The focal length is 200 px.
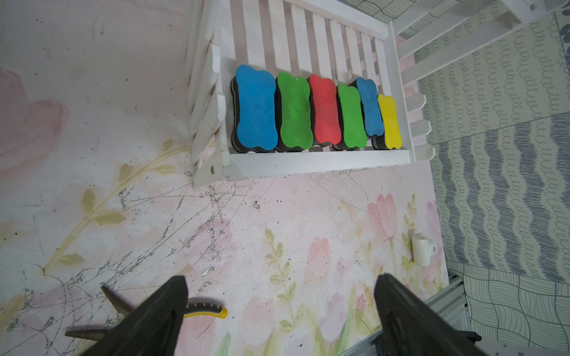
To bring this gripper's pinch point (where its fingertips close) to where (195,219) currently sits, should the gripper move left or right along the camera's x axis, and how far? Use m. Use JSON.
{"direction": "left", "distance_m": 0.119}

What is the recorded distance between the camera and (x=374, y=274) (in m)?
0.431

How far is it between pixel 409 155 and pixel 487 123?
0.469 meters

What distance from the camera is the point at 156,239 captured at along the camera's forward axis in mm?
254

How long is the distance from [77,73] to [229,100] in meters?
0.209

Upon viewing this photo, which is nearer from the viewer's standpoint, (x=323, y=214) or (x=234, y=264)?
(x=234, y=264)

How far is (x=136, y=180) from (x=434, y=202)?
724 mm

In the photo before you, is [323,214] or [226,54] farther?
[323,214]

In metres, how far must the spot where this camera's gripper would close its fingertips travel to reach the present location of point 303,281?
0.284

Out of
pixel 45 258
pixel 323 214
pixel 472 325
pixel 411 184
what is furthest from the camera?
pixel 472 325

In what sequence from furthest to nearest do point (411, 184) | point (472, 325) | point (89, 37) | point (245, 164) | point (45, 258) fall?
point (472, 325) → point (411, 184) → point (89, 37) → point (45, 258) → point (245, 164)

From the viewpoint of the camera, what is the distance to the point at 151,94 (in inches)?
10.72

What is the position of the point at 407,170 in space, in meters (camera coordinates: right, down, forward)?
(0.345, -0.009, 0.543)

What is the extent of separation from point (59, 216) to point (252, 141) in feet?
0.754

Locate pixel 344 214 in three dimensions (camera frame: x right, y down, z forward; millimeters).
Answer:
(130, 79, 412)

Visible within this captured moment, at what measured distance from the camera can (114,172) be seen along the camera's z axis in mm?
242

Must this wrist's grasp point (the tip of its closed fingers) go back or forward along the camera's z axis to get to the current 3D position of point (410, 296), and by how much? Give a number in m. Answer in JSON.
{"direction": "back", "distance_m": 0.019}

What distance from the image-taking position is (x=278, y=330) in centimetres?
31.4

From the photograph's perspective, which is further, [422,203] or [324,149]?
[422,203]

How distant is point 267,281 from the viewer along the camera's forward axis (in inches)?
12.47

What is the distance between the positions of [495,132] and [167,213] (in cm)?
79.4

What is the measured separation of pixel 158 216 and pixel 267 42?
23.8cm

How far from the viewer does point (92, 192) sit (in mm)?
230

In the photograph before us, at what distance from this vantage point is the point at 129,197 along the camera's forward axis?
246 millimetres

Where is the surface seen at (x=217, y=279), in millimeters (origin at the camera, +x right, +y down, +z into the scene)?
(-90, 140, 282)

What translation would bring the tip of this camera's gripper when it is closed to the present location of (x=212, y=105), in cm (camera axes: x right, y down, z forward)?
(-5.1, -9.8, 5.4)

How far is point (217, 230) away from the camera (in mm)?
290
